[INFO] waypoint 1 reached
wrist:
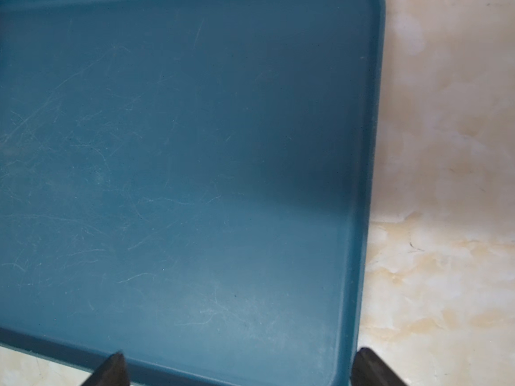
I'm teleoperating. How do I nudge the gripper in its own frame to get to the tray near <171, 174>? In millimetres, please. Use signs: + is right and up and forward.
(-47, +5, +135)
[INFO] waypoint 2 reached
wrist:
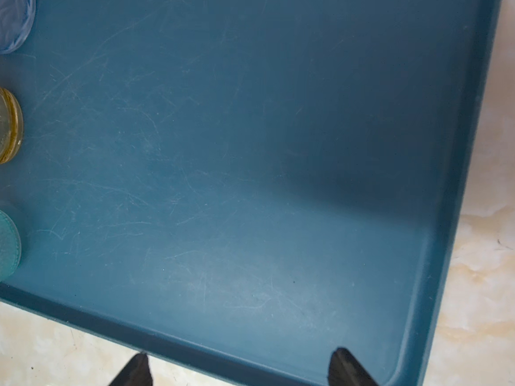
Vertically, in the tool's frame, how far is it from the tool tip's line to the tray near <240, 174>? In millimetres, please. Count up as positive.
+13
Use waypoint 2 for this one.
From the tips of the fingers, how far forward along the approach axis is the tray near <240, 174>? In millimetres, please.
117
